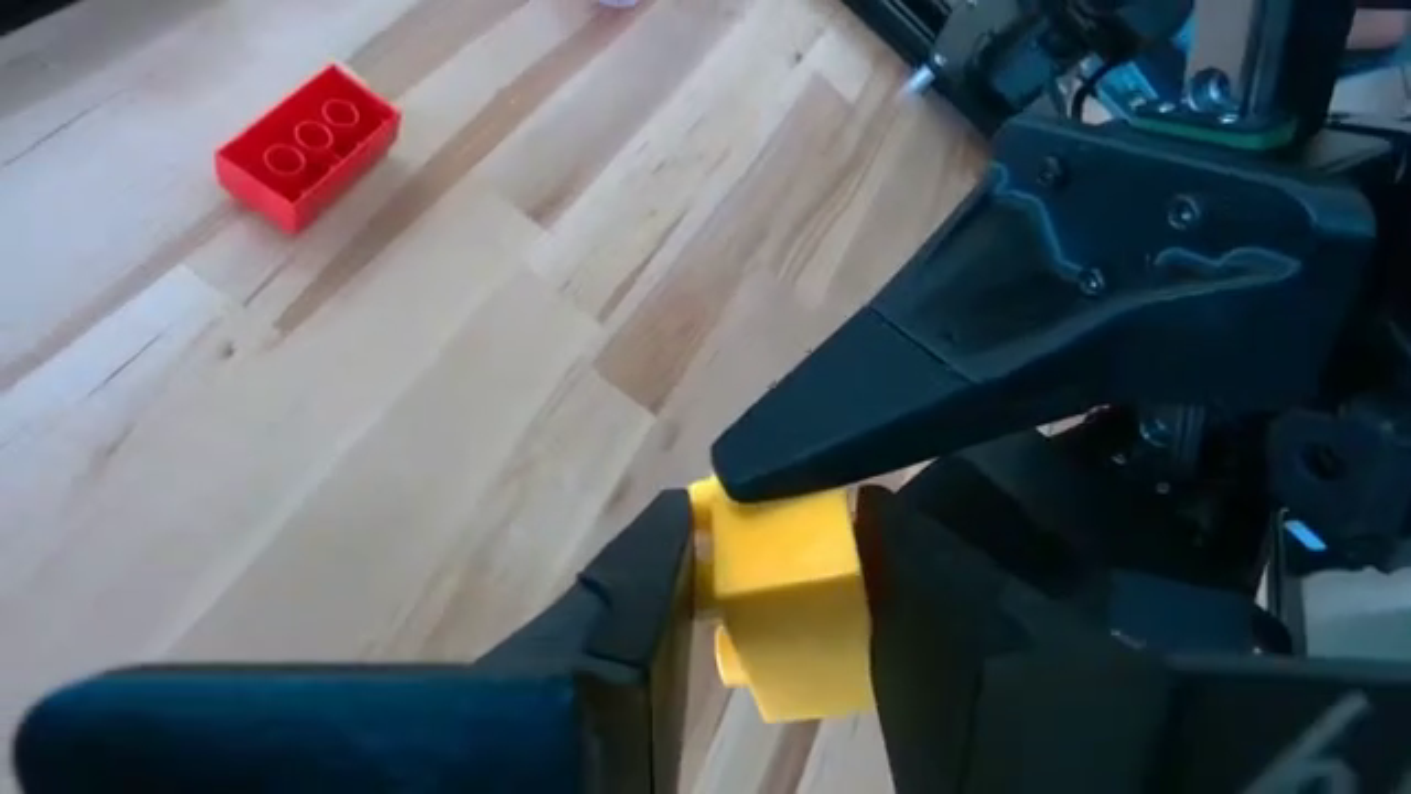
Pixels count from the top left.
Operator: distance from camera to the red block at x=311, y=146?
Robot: Roughly 27.6 cm from the viewpoint.
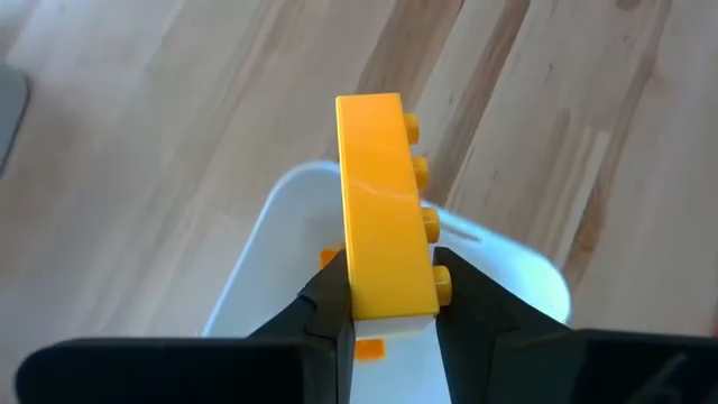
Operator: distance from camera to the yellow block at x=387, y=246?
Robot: Roughly 8.6 cm from the viewpoint.
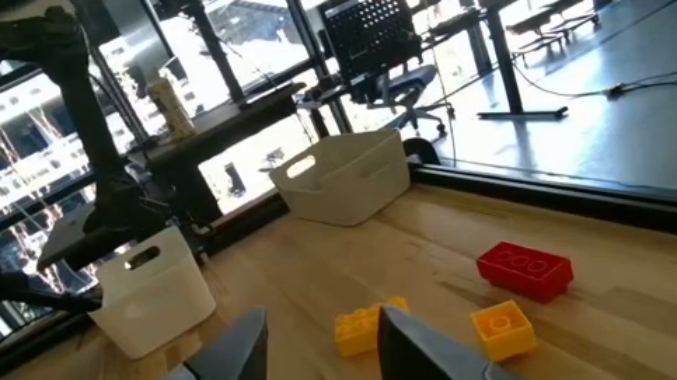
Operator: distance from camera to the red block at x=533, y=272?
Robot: Roughly 33.9 cm from the viewpoint.
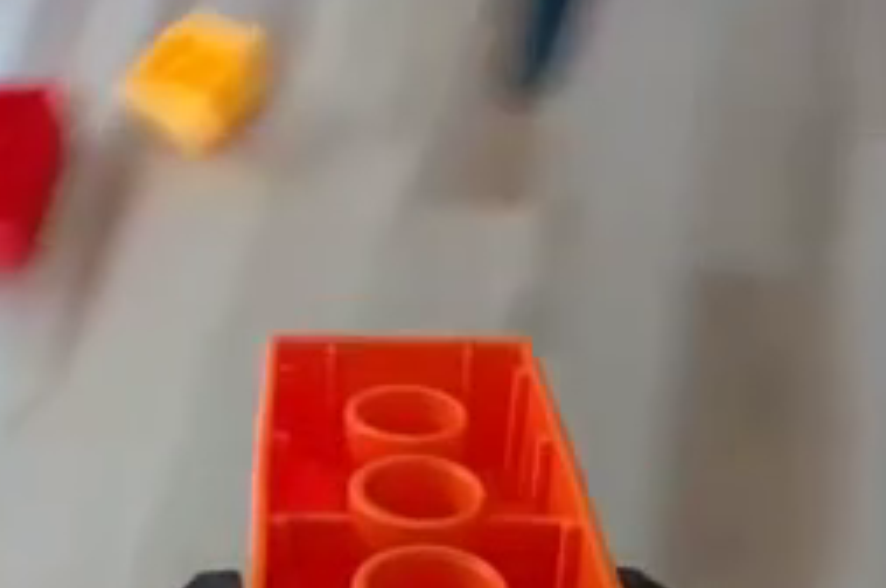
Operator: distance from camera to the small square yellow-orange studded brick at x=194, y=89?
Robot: Roughly 37.2 cm from the viewpoint.
